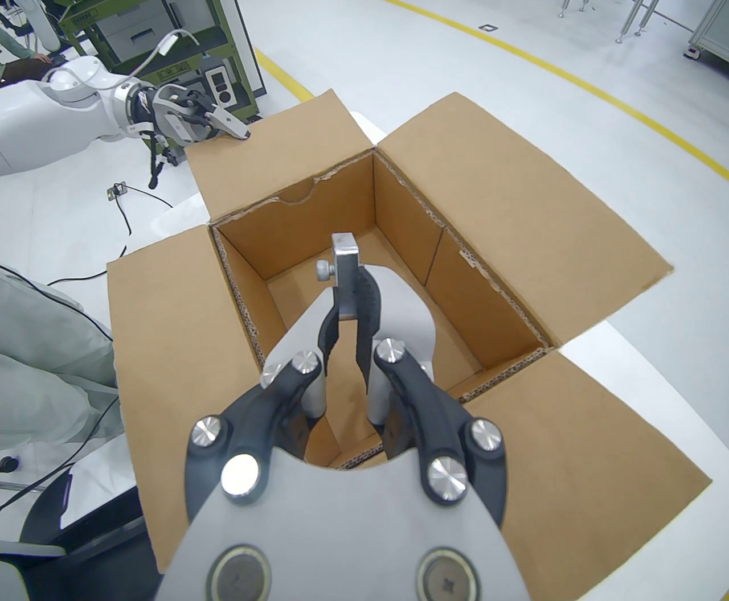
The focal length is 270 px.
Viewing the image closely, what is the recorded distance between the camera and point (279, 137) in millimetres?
367

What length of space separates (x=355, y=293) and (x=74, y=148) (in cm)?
50.2

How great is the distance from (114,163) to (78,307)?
59.40 inches

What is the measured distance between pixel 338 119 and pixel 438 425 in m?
0.41

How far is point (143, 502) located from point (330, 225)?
367 millimetres

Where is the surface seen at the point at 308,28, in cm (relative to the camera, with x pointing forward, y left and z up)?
(208.3, 37.0, 212.1)

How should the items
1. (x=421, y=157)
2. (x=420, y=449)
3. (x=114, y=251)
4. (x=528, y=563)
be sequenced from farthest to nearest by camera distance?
(x=114, y=251) → (x=421, y=157) → (x=528, y=563) → (x=420, y=449)

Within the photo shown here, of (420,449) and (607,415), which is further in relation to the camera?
(607,415)

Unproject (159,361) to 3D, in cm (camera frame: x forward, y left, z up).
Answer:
(24.8, 18.1, -6.7)

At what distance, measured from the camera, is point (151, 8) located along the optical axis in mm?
1114

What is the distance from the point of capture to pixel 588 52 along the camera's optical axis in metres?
1.61

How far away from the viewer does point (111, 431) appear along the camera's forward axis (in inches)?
27.90

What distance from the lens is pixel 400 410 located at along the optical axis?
0.248ft

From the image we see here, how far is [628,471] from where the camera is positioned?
161 mm

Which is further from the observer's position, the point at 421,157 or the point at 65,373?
the point at 65,373

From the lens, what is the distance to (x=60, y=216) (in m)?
1.43

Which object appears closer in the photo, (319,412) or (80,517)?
(319,412)

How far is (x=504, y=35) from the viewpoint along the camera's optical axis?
70.02 inches

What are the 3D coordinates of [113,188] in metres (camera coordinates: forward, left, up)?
(1.442, 1.336, 0.558)

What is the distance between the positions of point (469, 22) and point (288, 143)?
8.478 ft

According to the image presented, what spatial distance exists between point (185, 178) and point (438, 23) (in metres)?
2.17

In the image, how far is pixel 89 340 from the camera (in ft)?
2.00

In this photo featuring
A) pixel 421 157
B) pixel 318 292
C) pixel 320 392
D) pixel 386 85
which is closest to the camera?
pixel 320 392
